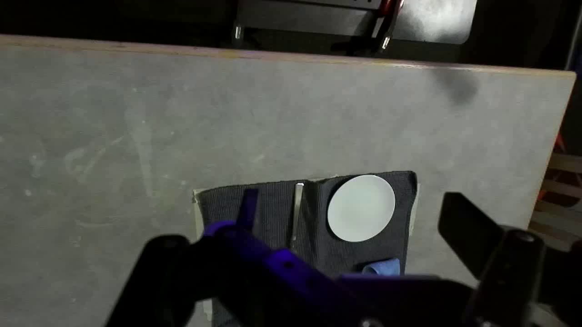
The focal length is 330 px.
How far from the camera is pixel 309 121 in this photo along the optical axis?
571 mm

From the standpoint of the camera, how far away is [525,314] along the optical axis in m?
0.072

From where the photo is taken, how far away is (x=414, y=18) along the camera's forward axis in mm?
585

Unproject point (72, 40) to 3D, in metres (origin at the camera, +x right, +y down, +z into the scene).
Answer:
(-0.294, -0.168, 0.450)

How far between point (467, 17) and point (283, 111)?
38.9 centimetres

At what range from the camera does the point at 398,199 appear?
0.667m

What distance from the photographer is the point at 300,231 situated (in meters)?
0.632

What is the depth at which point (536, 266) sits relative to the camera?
92 mm

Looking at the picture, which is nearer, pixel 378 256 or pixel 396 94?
pixel 396 94

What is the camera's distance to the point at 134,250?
0.560m

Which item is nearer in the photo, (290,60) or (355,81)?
(290,60)

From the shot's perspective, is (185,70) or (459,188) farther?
(459,188)

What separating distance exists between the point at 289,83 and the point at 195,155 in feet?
0.629

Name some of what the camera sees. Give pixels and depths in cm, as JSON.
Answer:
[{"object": "towel", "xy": [386, 267], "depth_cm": 68.2}]

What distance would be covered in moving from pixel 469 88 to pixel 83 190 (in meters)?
0.691

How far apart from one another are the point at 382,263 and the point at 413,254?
0.092 metres

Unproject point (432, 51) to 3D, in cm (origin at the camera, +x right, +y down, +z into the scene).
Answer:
(26.5, -21.4, 62.6)

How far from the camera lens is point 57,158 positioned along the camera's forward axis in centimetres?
48.5
